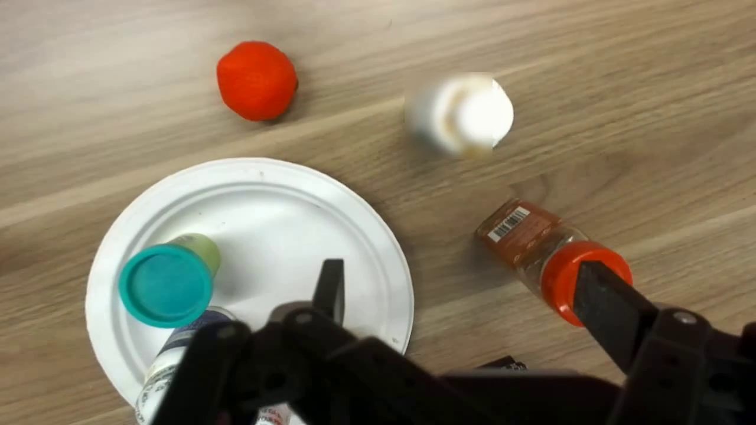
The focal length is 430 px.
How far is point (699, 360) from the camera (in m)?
0.09
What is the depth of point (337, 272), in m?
0.14
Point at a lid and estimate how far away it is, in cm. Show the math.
Pixel: (166, 279)
Opposite edges: (119, 286), (211, 286)
Span in the image = 211 - 119 = 92 px
Real span ≈ 5.2 cm
Distance = focal length * real span / span in the image = 430 * 5.2 / 92 = 24.3 cm
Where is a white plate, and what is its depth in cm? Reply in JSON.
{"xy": [284, 219], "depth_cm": 30.6}
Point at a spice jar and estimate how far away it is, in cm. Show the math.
Pixel: (541, 247)
Opposite edges: (528, 287), (577, 229)
Span in the image = sqrt((577 - 528)^2 + (287 - 229)^2) = 76 px
Real span ≈ 4.3 cm
Distance = focal length * real span / span in the image = 430 * 4.3 / 76 = 24.3 cm
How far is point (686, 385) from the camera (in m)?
0.08
